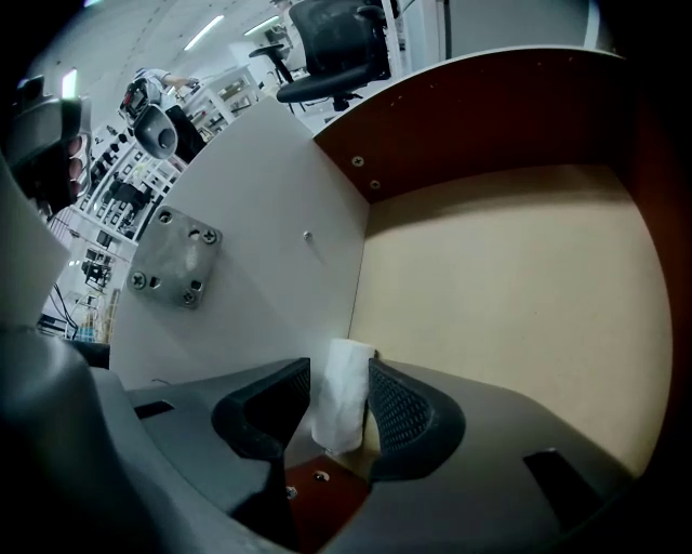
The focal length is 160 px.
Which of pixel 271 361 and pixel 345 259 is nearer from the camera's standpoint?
pixel 271 361

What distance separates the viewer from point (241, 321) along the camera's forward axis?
0.253ft

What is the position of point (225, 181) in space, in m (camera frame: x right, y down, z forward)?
(-0.064, -0.053, 0.071)

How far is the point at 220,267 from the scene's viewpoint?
0.229 feet

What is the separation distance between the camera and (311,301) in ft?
0.376

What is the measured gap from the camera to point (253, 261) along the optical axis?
0.084 meters

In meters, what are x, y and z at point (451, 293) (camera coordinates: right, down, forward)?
(0.077, 0.011, 0.103)

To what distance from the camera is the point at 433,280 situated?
11.5 cm

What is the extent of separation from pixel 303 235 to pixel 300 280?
0.032 m

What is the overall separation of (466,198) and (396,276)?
9.3 cm

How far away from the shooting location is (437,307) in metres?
0.107

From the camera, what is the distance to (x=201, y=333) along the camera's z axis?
6.1cm

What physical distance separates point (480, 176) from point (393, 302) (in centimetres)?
14.1

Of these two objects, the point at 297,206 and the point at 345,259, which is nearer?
the point at 297,206

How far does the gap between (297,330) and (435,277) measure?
0.106 metres

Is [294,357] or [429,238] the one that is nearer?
[294,357]

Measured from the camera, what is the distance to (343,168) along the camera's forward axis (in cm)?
14.5

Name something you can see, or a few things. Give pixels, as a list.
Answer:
- small white roll (340,407)
- open drawer (508,291)
